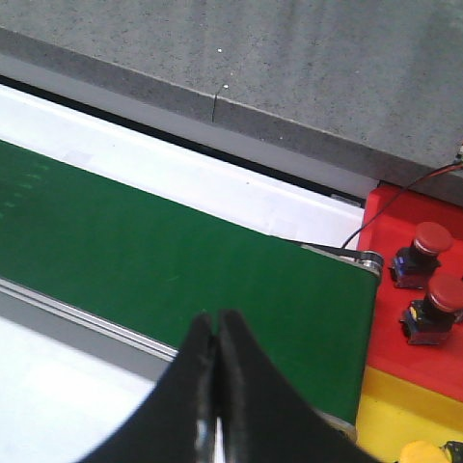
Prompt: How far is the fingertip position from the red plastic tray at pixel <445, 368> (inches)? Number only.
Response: 16.9

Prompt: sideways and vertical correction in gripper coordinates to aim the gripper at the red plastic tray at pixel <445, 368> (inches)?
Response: right by 8.7, down by 8.9

